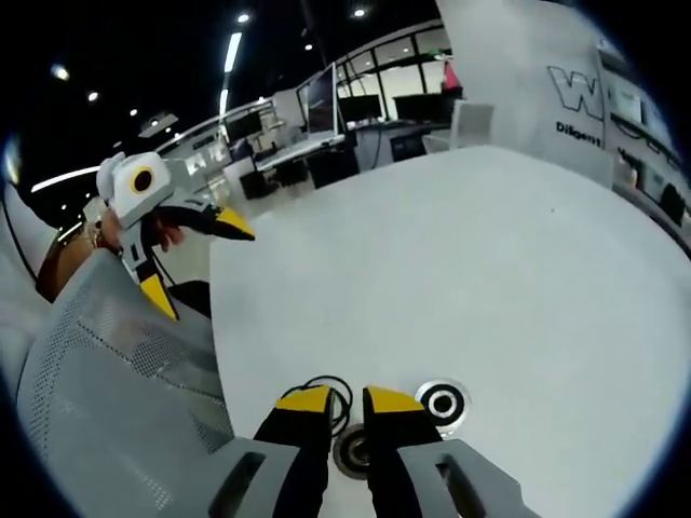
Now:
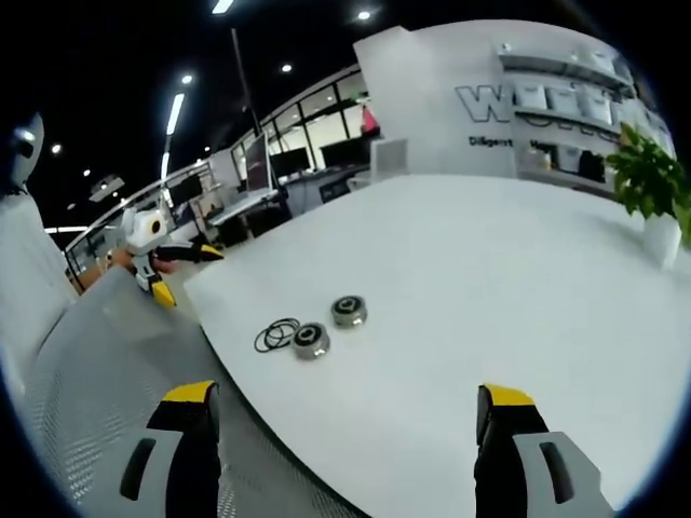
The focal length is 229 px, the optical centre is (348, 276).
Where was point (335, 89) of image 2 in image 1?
[413, 41]
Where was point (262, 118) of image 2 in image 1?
[332, 61]
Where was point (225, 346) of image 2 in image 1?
[234, 391]
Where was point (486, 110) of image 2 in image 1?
[577, 100]
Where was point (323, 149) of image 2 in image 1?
[396, 99]
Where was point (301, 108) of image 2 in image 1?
[375, 56]
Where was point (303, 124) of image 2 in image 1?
[377, 72]
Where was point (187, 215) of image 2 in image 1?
[244, 150]
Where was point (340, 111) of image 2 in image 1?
[418, 64]
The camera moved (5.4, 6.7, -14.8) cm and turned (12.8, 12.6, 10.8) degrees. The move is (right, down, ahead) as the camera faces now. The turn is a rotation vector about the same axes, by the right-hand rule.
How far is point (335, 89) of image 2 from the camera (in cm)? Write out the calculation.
Same point in image 1: (413, 41)
Lens distortion: too large to triangulate
Estimated depth: about 281.7 cm
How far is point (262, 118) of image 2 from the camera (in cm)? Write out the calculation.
Same point in image 1: (332, 61)
Lens distortion: too large to triangulate
Estimated depth: about 376.0 cm
